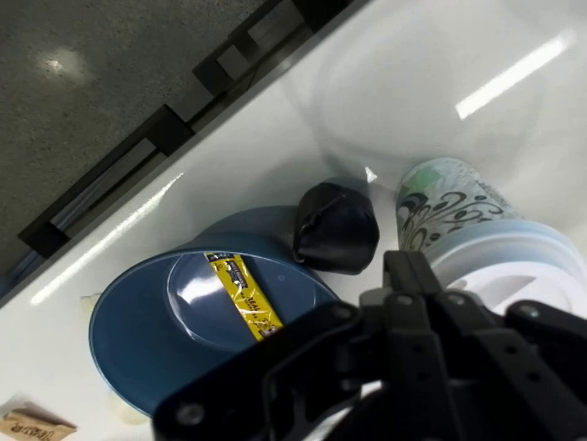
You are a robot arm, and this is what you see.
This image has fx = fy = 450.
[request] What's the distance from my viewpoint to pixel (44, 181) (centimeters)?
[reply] 123.3 centimeters
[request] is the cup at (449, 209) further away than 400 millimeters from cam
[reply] nope
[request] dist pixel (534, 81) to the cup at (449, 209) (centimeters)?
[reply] 10.3 centimeters
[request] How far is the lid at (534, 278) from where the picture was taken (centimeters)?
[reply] 18.2 centimeters
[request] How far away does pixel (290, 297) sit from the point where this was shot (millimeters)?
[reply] 343 millimeters
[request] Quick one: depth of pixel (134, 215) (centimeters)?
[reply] 31.7 centimeters
